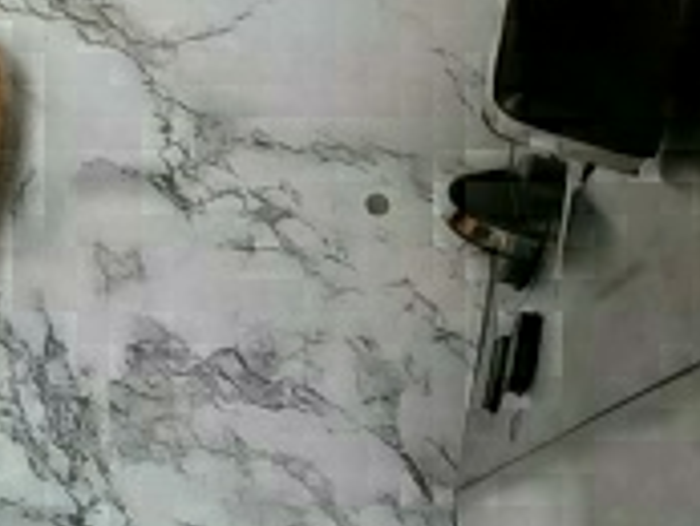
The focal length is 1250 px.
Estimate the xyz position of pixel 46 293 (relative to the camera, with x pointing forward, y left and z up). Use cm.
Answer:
(28.6, 6.9, -0.7)

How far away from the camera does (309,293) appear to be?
29.8 cm

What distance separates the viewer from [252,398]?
0.287 metres

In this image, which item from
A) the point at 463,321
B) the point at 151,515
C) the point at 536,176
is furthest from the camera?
the point at 463,321

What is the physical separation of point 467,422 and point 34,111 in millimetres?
127

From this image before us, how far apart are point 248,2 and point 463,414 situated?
0.118 metres

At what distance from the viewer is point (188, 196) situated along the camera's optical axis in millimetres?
300

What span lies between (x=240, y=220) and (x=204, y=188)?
1.2 cm

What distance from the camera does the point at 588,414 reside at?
198 mm

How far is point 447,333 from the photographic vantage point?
30.1cm

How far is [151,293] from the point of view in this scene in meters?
0.291

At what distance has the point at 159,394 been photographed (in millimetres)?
284

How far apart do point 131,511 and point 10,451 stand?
0.029 m

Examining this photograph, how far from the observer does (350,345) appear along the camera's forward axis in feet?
0.970

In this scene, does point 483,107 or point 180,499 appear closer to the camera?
point 180,499

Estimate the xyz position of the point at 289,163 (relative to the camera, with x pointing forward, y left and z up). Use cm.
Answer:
(30.8, 1.5, 2.5)

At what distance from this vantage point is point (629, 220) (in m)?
0.199

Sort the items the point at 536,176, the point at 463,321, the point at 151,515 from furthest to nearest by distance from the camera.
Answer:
1. the point at 463,321
2. the point at 151,515
3. the point at 536,176

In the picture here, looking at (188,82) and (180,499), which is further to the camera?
(188,82)

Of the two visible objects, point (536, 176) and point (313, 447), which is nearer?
point (536, 176)

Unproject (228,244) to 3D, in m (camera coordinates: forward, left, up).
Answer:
(0.298, 0.029, 0.004)

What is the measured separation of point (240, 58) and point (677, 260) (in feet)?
0.541

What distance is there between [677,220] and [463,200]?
0.075 m
